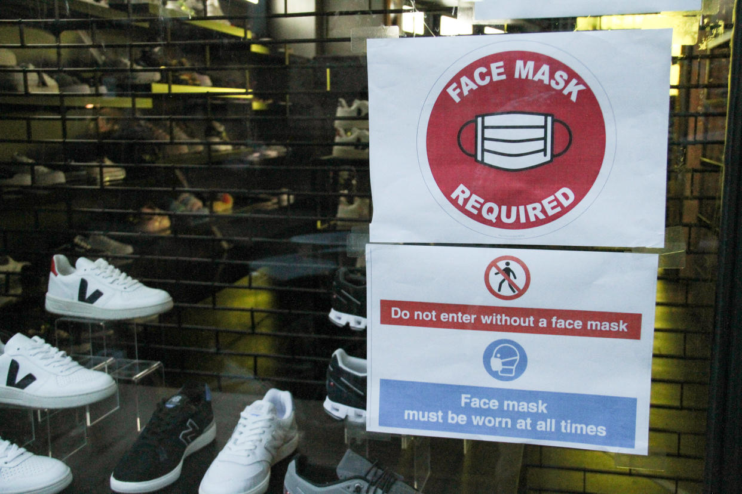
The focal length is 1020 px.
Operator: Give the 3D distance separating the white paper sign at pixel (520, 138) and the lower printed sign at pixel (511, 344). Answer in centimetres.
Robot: 21.0 centimetres.
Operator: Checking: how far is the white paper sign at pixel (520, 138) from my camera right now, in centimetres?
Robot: 102.0 centimetres.
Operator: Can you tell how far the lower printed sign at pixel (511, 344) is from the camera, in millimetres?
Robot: 1039 millimetres.
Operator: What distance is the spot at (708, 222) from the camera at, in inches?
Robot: 42.4 inches.
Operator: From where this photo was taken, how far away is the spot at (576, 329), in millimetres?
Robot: 1024 millimetres.
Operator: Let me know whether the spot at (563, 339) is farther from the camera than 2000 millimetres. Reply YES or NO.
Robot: NO.
